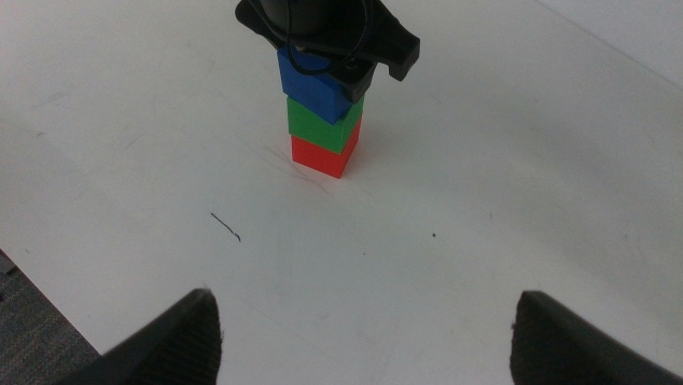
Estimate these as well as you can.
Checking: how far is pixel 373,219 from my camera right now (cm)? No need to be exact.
about 45 cm
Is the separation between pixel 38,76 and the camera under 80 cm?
yes
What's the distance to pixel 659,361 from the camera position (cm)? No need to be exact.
about 41 cm
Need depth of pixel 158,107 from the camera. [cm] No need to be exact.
about 49 cm
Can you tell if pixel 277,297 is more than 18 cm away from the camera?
yes
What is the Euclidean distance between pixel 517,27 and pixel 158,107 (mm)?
about 423 mm
